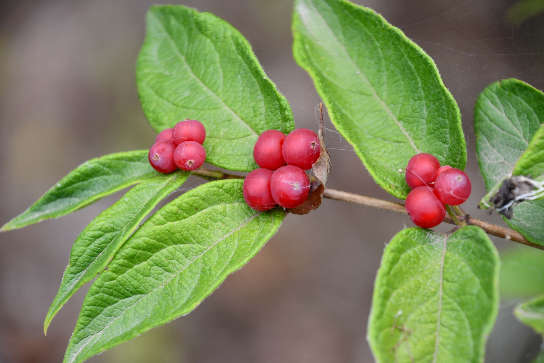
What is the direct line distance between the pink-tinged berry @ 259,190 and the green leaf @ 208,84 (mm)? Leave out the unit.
24
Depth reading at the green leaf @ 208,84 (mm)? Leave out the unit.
79
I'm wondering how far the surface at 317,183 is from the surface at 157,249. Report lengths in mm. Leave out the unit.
25
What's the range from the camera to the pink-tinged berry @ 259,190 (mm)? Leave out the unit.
66
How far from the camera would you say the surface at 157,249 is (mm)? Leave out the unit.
67
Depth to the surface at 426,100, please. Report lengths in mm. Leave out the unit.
69
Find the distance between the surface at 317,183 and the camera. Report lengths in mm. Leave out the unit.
68
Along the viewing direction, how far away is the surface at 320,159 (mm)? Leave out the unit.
67
